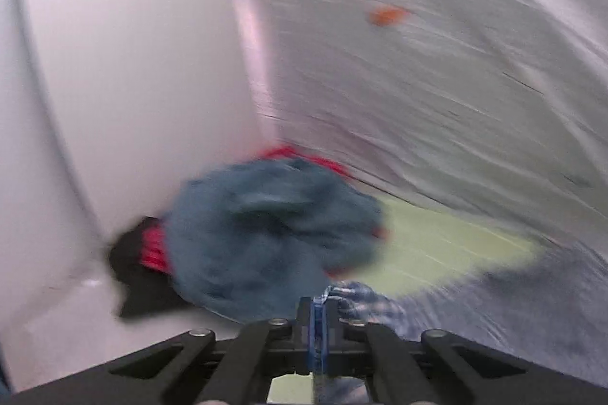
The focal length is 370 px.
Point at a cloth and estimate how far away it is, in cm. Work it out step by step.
Location: (255, 235)
Endpoints: (166, 247), (377, 230)
Span in pixels = sqrt((377 - 166)**2 + (247 - 230)**2) = 212 px
Physical span ~ 25.8 cm
Distance from the camera = focal length * physical span / span in pixels = 370 * 25.8 / 212 = 45.0 cm
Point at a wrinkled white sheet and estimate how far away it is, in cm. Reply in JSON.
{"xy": [535, 92], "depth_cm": 38.6}
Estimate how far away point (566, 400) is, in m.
0.052
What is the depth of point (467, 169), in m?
0.510
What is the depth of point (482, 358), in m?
0.078
